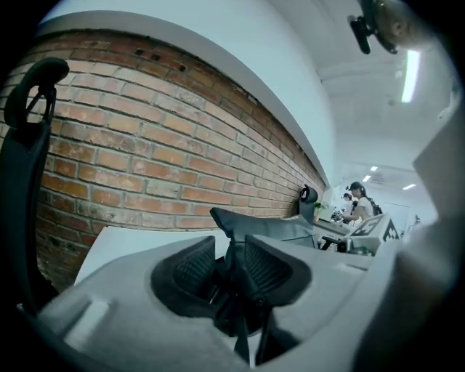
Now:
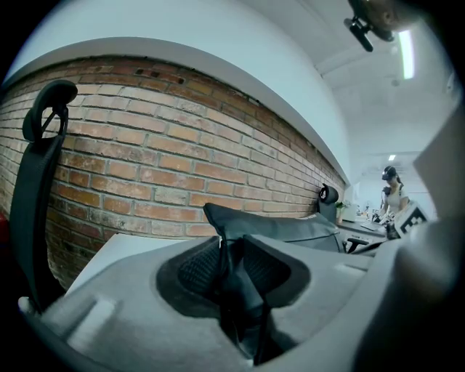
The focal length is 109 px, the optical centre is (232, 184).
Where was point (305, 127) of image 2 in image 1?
[297, 131]
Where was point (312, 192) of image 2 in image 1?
[294, 191]
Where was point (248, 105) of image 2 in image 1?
[246, 103]
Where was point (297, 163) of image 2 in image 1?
[284, 163]
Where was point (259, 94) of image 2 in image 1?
[258, 93]
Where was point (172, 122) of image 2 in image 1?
[169, 112]
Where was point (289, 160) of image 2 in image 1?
[277, 161]
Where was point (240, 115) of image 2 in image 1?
[238, 112]
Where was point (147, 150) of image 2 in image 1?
[141, 140]
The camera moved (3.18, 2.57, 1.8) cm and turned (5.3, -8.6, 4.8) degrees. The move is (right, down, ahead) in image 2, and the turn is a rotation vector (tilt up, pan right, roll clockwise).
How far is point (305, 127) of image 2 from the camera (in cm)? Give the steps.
In image 1: (297, 131)
Lens distortion: too large to triangulate
Depth ≈ 57.2 cm
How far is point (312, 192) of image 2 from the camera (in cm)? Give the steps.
In image 1: (294, 191)
Lens distortion: too large to triangulate
Depth ≈ 84.0 cm
